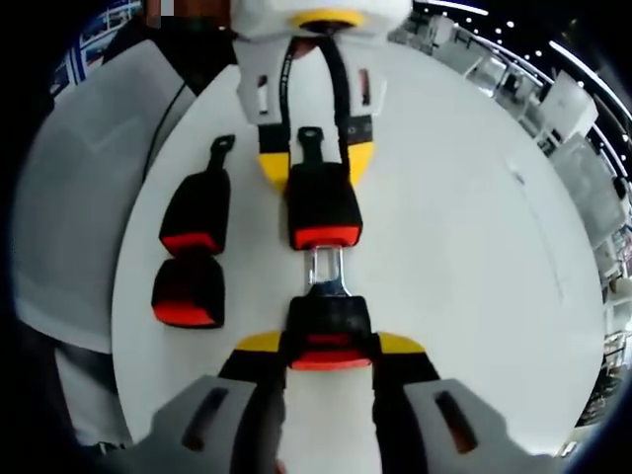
The camera sees point 190,107 at a depth of 28.1 cm.
The z-distance from the camera to point 406,246 is 17.0 cm.
Relative to the camera, point 292,290 sits at a depth of 14.5 cm.
The segment joining point 406,246 and point 471,227 has a length of 9.6 cm.
As far as I can tell, point 488,199 is 21.5 cm from the camera.
Point 471,227 lies at roughly 18.9 cm from the camera.
